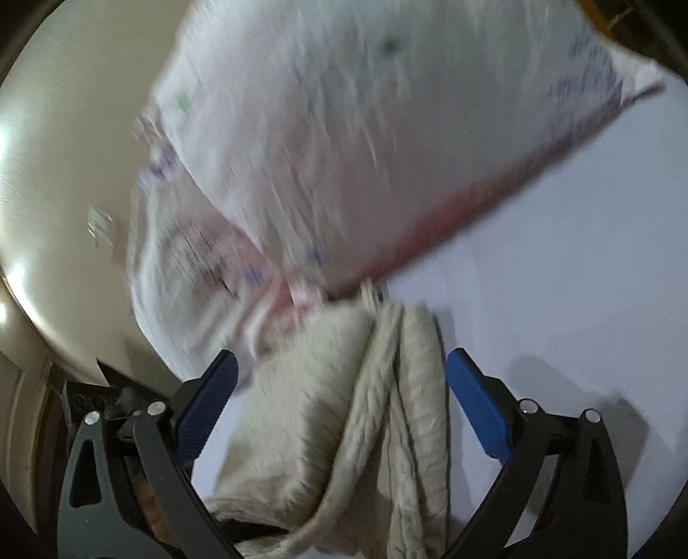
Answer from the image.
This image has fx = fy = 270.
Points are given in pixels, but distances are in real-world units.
* **the spot at [162, 159] distance from the spot at [284, 313]:** 0.291 meters
* **nearest pick (the spot at [238, 110], the spot at [354, 260]):** the spot at [238, 110]
* **the spot at [162, 159] rearward offset from the spot at [354, 148]:** 0.126 meters
* **closer: the spot at [284, 313] or the spot at [561, 296]:** the spot at [561, 296]
* **the spot at [533, 408] distance from viewpoint:** 0.060 meters
* **measured distance the spot at [533, 408] to the spot at [561, 296]:** 0.089 meters
* **spatial distance the spot at [354, 260] to the spot at [238, 110]:** 0.171 meters
